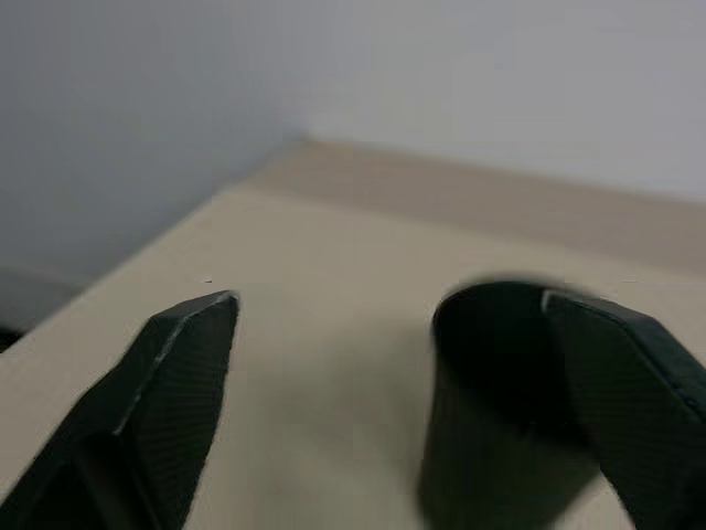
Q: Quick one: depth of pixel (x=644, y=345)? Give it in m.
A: It's roughly 0.068 metres from the lens.
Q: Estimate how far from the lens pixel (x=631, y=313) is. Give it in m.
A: I'd say 0.078 metres.
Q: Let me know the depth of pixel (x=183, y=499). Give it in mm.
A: It's roughly 70 millimetres from the lens.
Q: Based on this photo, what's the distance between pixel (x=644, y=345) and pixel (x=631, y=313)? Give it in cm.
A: It comes to 1.1 centimetres.
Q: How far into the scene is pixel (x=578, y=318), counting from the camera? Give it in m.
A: About 0.088 metres from the camera.
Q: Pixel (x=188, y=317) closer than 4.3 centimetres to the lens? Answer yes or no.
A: no
